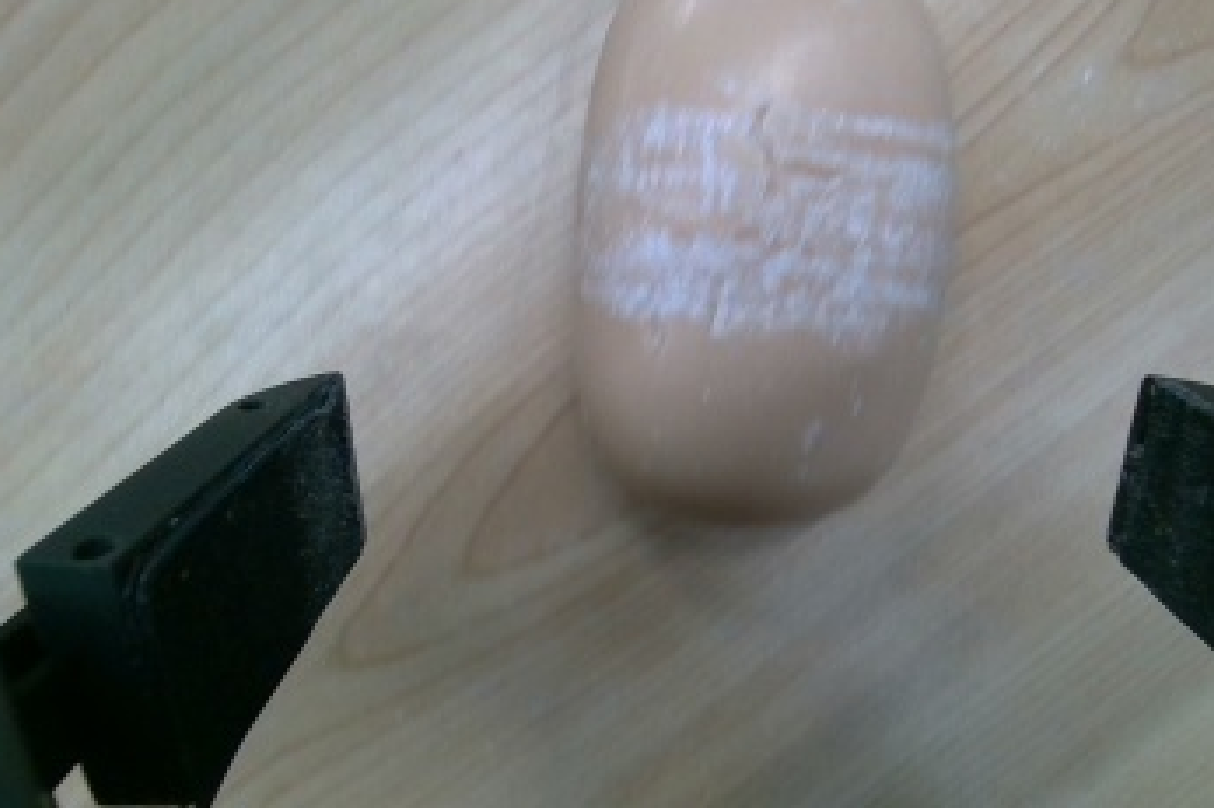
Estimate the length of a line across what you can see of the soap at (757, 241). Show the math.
Actual size ≈ 5.6 cm
Opposite edges: (575, 241), (949, 241)
Size in the image = 949 − 575 = 374 px
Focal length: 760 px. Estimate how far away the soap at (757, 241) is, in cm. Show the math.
Depth = focal length × actual size / size in the image = 760 × 5.6 / 374 = 11.4 cm
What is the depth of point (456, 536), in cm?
13.5
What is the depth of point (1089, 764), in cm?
14.3
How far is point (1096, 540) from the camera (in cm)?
14.0
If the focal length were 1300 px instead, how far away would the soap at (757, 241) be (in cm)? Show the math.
Depth = focal length × actual size / size in the image = 1300 × 5.6 / 374 = 19.5 cm
